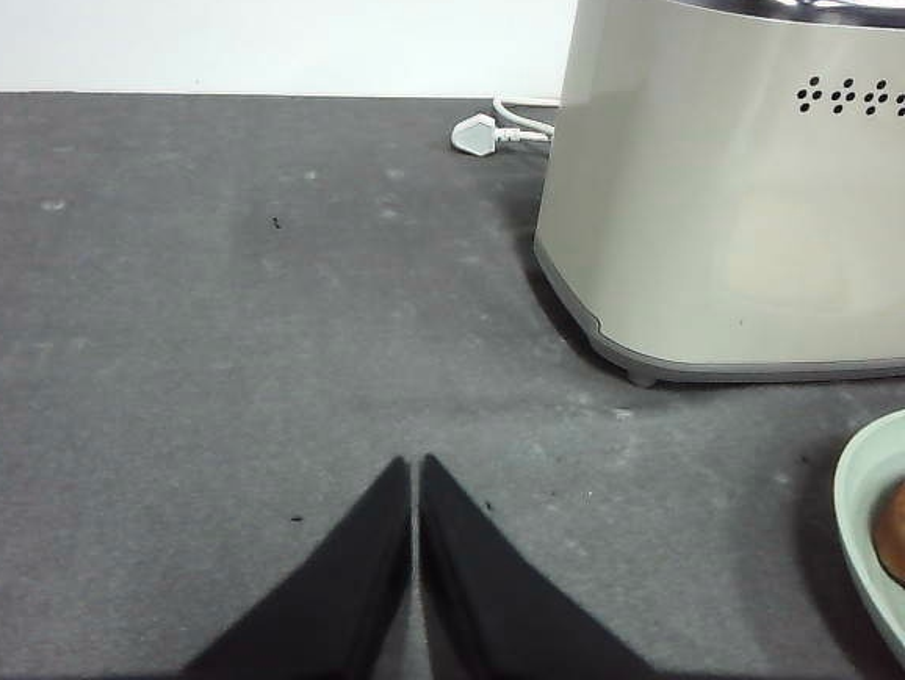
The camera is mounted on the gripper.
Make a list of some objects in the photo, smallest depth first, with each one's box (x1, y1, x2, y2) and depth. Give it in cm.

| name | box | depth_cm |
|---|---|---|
| light green plate | [833, 411, 905, 666] | 29.6 |
| white power plug | [451, 99, 556, 157] | 60.8 |

